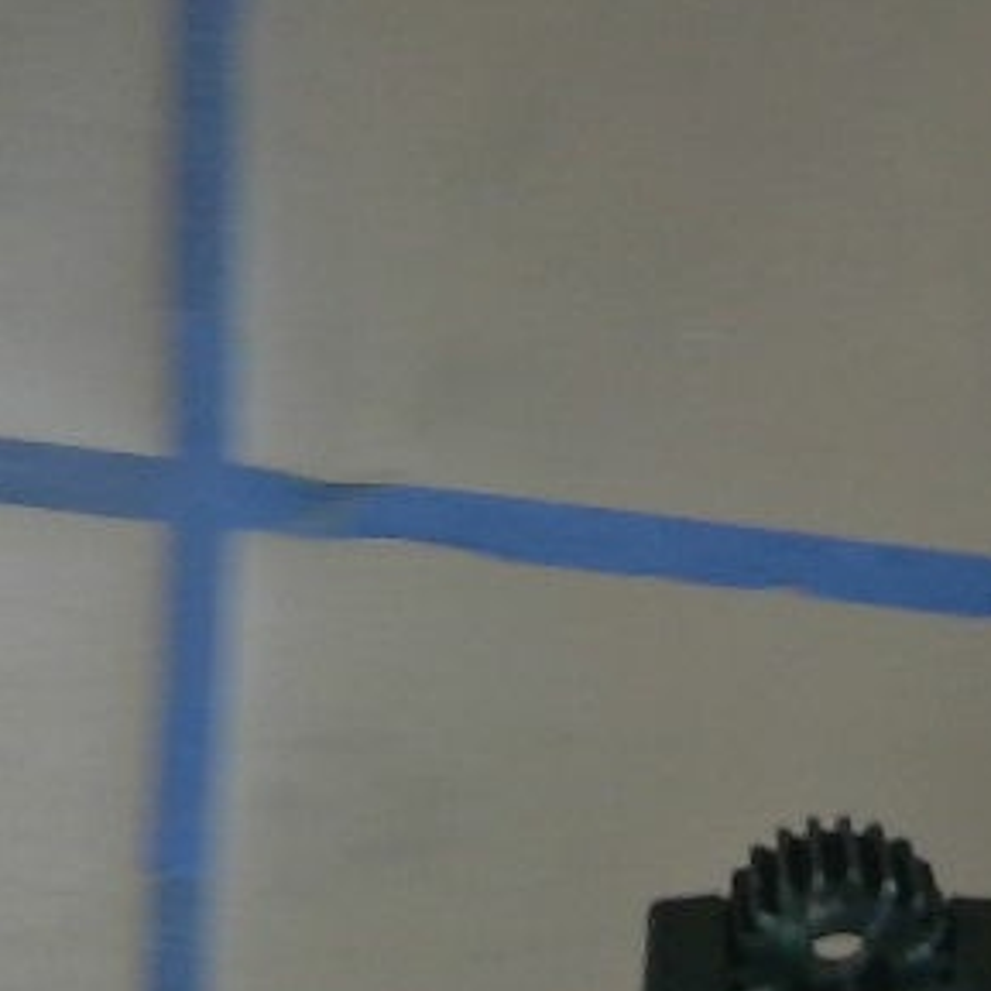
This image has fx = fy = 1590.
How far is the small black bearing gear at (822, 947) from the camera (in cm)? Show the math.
True size ≈ 1.9 cm
Opposite edges: (734, 953), (946, 939)
Size in pixels = sqrt((946 - 734)^2 + (953 - 939)^2) = 212 px
Depth = focal length * true size / size in pixels = 1590 * 1.9 / 212 = 14.2 cm
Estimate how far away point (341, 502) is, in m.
0.236
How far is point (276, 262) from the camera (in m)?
0.228
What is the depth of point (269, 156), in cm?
22.5
